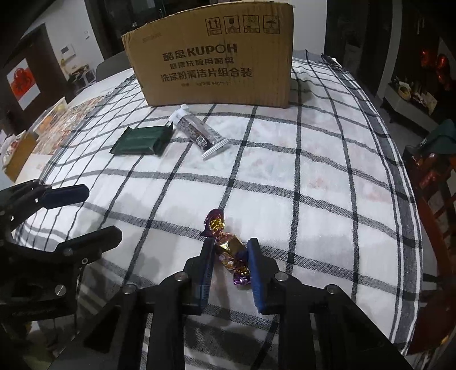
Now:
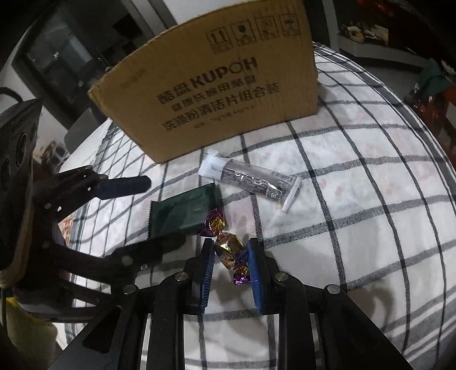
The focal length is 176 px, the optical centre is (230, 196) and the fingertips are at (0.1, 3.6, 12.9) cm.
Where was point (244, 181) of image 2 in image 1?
[187, 129]
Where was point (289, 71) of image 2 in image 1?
[262, 61]
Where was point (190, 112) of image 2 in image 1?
[181, 73]
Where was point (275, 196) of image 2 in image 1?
[200, 144]
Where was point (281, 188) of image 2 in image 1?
[207, 140]
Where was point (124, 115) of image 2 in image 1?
[139, 61]
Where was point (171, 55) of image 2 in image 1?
[179, 28]
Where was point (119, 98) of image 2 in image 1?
[139, 47]
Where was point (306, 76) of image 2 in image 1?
[277, 69]
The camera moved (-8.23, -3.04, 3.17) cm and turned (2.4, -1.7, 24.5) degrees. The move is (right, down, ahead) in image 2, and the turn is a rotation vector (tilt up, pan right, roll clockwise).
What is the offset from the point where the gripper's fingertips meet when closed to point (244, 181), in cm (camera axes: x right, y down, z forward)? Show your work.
Same point in image 1: (187, 129)
Lens distortion: small
Without the rotation = (187, 129) rotated by (-2.4, 1.7, -24.5) degrees = (171, 160)
Shift in x = 171 − 244 = -73 px
Pixels from centre = 171 − 230 = -59 px
Depth = (focal length × move right − pixels from centre × move ahead) / shift = (176 × (-8.23) − (-59) × 3.17) / (-73) = (-1448.48 − (-187.03)) / (-73) = -1261.45 / (-73) = 17.3 cm
Right of the camera = (x − centre x) × depth / focal length = (244 − 230) × 17.3 / 176 = 1.4 cm
Down from the camera = (y − centre y) × depth / focal length = (181 − 196) × 17.3 / 176 = -1.5 cm
From the fingertips = (right, down, depth) − fingertips = (1.4, -1.5, 17.3) − (0.1, 3.6, 12.9) = (1.3, -5.1, 4.4) cm
Between the fingers? no
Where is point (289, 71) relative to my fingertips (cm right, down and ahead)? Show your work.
Same point in image 1: (262, 61)
Lens distortion: too large to triangulate
Depth by eye ≈ 13.4 cm
Right of the camera ≈ 5.7 cm
Down from the camera ≈ -12.3 cm
From the fingertips = (right, down, depth) − fingertips = (5.7, -12.3, 13.4) − (0.1, 3.6, 12.9) = (5.6, -15.9, 0.5) cm
Between the fingers? no
